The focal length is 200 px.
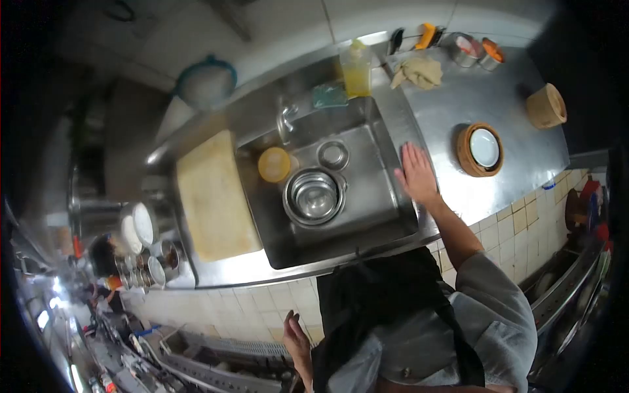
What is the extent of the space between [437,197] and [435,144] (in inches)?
6.86

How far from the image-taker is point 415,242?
20.87 inches

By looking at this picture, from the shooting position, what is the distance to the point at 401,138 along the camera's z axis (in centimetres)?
54.4

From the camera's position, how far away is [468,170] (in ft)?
1.557

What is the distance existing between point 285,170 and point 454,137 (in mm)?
623

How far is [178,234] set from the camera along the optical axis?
0.757m

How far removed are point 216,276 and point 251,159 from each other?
526 millimetres

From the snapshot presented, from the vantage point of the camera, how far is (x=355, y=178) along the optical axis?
2.907 feet

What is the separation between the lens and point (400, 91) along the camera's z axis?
1.745 feet

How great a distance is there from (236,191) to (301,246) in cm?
39.5

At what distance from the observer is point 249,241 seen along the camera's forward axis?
0.650 meters

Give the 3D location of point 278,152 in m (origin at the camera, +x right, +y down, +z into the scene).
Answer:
(-0.150, -0.171, 0.773)

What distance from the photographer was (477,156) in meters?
0.439

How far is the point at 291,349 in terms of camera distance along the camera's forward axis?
43.2cm

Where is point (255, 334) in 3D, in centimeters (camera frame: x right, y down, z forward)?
(-71.6, 163.1, 188.3)

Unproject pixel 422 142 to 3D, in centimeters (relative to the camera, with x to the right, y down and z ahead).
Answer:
(31.7, -15.8, 52.9)

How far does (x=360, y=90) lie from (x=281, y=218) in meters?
0.627
